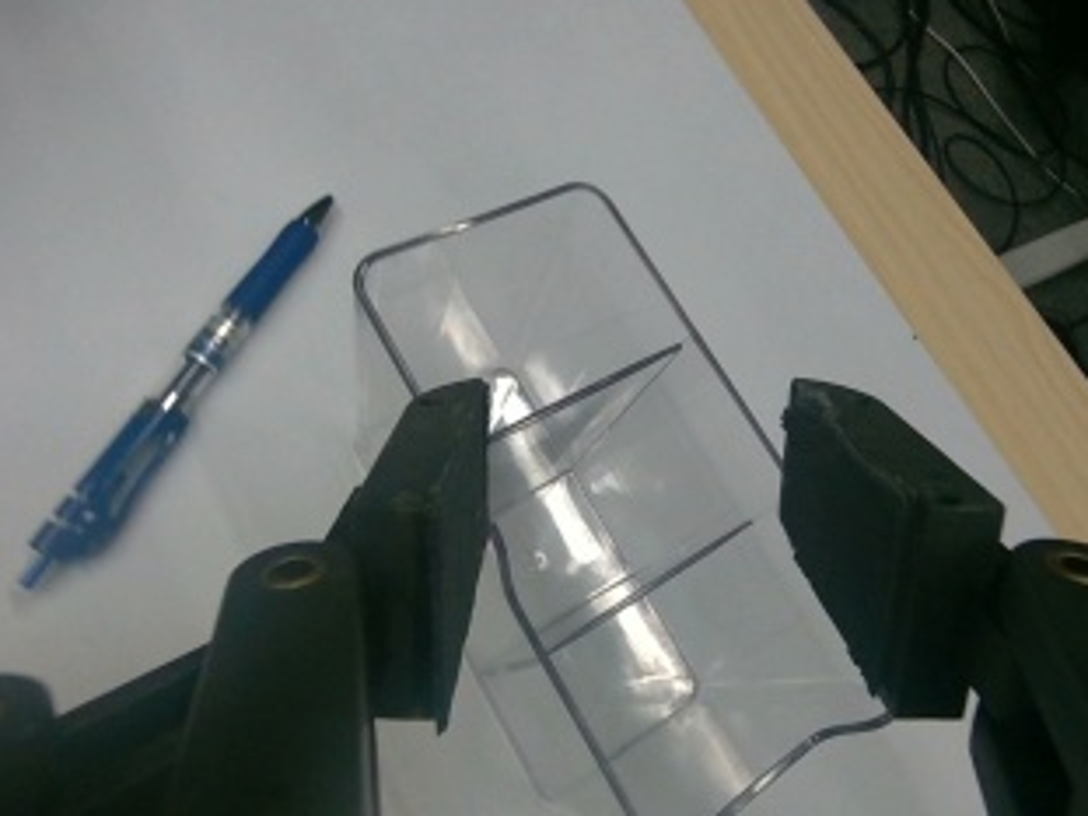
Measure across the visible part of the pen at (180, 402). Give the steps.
True size ≈ 13.1 cm
Opposite edges: (32, 586), (318, 232)
Apparent size = √((318 - 32)² + (586 - 232)²) = 455 px
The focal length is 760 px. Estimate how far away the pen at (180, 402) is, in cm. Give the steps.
Depth = focal length · true size / apparent size = 760 · 13.1 / 455 = 21.9 cm
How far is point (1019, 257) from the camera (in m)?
1.275
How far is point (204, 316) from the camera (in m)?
0.243
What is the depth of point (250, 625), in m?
0.061
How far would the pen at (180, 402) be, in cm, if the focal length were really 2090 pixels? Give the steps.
Depth = focal length · true size / apparent size = 2090 · 13.1 / 455 = 60.2 cm
